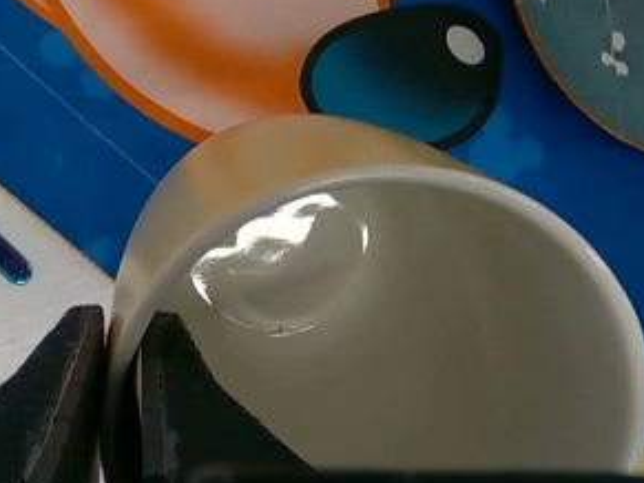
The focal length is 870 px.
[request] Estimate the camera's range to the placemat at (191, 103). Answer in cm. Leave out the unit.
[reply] 36.1
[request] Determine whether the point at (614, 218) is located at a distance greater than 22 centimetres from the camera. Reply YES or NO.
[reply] YES
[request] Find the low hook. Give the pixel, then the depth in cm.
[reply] no low hook in view
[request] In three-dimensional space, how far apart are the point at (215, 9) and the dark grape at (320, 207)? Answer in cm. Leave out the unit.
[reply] dark grape not found
